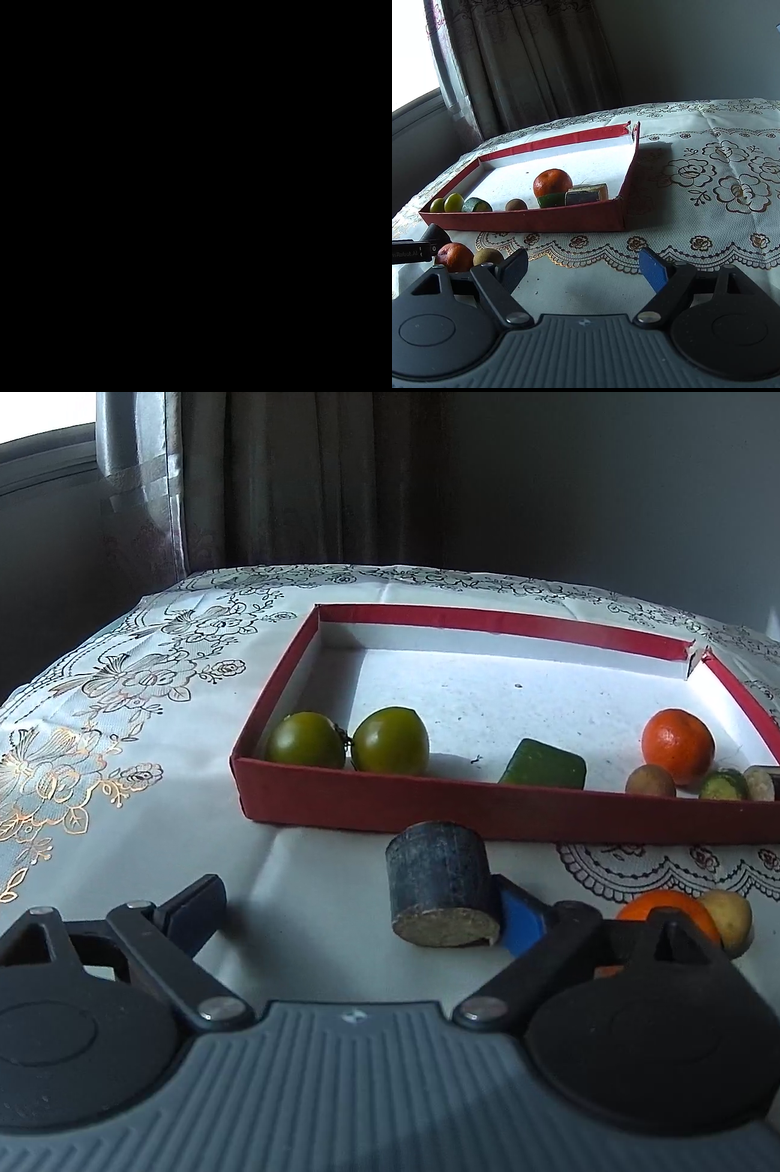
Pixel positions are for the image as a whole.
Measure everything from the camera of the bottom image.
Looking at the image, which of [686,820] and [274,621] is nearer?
[686,820]

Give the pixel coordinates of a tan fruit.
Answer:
[729,917]

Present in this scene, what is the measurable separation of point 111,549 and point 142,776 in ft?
1.911

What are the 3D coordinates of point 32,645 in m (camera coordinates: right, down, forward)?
(-0.557, -0.215, 0.513)

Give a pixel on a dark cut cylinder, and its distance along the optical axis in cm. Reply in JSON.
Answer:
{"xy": [440, 889], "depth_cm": 12.5}

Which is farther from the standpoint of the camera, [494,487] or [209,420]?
[494,487]

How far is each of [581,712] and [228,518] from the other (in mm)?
602

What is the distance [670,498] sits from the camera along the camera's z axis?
31.46 inches

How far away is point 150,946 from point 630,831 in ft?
0.591

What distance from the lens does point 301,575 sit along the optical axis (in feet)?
1.598

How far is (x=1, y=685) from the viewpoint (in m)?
0.487

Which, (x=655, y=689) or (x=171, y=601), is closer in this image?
(x=655, y=689)

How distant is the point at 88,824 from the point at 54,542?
2.052 feet

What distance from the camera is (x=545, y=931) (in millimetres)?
101

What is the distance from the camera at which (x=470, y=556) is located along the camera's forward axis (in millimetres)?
1153

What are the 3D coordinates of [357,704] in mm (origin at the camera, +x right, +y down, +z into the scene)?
(-19, -45, 257)

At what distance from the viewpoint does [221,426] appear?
1.548 feet

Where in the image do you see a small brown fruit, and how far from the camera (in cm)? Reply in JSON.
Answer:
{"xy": [650, 780], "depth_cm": 18.2}

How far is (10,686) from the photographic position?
1.640 ft

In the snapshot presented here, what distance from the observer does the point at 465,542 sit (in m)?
1.135

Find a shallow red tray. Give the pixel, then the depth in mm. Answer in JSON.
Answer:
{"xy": [486, 812], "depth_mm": 168}
